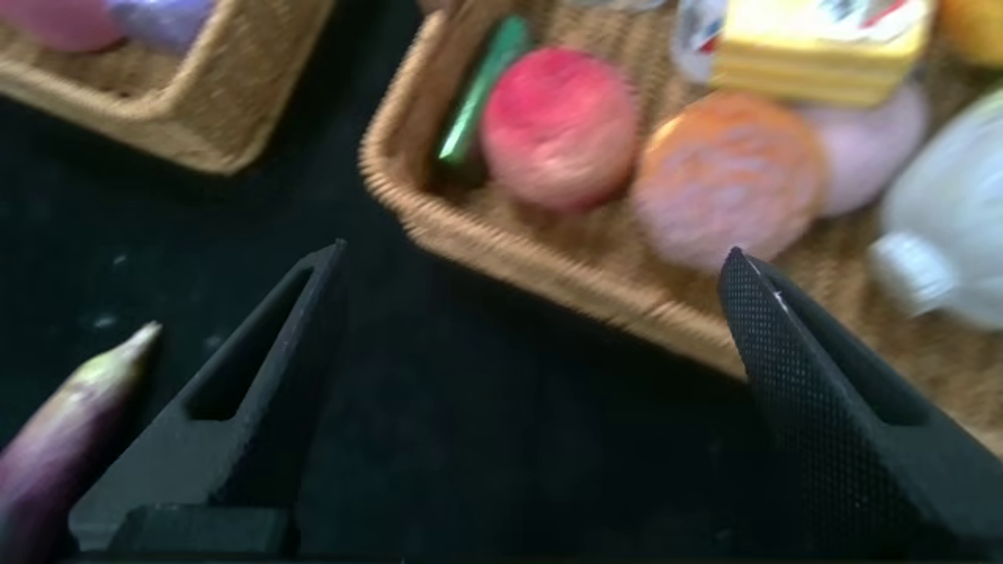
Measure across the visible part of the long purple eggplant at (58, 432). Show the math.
Real size: about 3.5 cm
Edge pixels: (30, 419), (98, 452)
Size in the image = sqrt((98 - 30)^2 + (452 - 419)^2) = 76 px
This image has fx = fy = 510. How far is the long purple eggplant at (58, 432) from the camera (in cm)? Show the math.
Depth = focal length * real size / size in the image = 510 * 3.5 / 76 = 23.5 cm
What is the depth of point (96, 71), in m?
0.303
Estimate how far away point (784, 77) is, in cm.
19.5
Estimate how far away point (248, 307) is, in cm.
27.5
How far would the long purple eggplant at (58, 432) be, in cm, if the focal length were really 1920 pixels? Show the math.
Depth = focal length * real size / size in the image = 1920 * 3.5 / 76 = 88.4 cm
